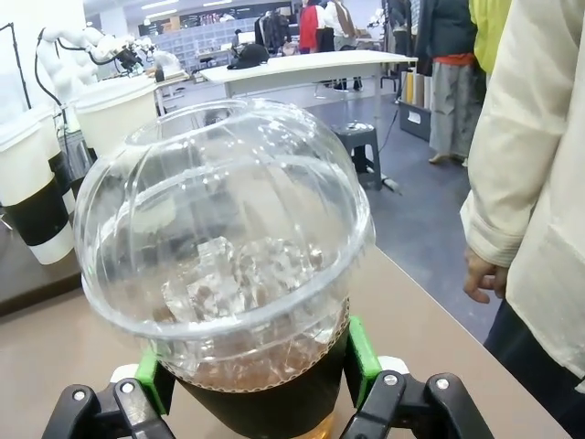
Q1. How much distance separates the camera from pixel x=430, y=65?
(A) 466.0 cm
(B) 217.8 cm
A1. (B) 217.8 cm

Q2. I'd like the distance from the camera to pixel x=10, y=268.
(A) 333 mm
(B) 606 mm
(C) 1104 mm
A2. (A) 333 mm

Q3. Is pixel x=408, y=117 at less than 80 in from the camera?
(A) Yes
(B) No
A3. (B) No

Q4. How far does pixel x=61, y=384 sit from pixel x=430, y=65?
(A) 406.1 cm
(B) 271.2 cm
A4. (B) 271.2 cm

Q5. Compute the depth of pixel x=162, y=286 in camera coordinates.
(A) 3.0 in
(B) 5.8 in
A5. (A) 3.0 in

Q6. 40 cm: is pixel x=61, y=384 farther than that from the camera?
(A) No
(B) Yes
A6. (A) No

